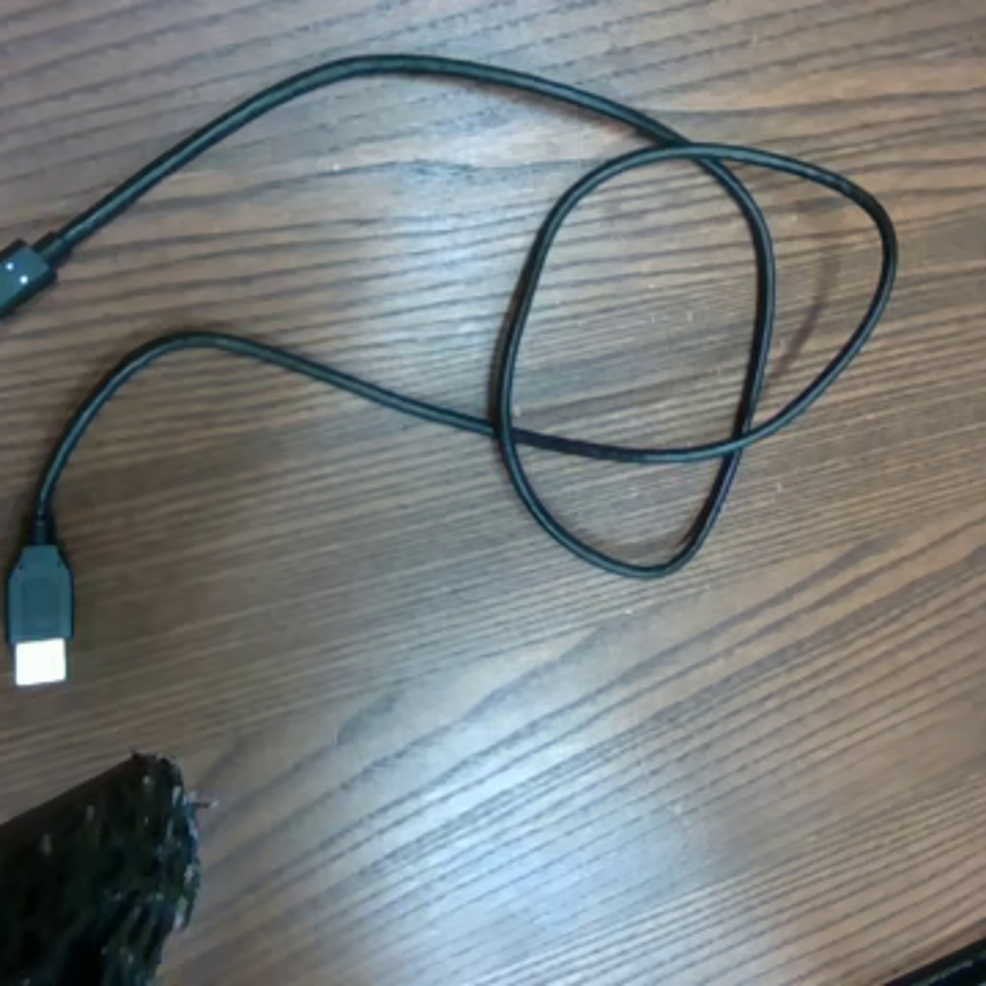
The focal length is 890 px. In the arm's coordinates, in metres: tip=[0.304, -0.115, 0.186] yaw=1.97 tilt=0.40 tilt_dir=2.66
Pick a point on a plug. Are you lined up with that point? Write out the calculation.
Plug: at (39, 579)
Going straight down, the gripper lands at: (429, 477)
Offset right in the image: about -0.108 m
Offset up in the image: about -0.021 m
Image right, in the arm's axes = (cos(yaw), sin(yaw)) = (cos(1.97), sin(1.97)) = (-0.389, 0.921)
Image up, in the arm's axes = (-sin(yaw), cos(yaw)) = (-0.921, -0.389)
Move = offset right * image right + offset up * image up = -0.108 * (-0.389, 0.921) + (-0.021) * (-0.921, -0.389) = (0.061, -0.091) m
Target = tip + move = (0.304, -0.115) + (0.061, -0.091) = (0.365, -0.206) m
Distance to move = sqrt(0.061^2 + (-0.091)^2) = 0.110 m
Lined up (within 0.02 m)? 0.110 >= 0.02, so no
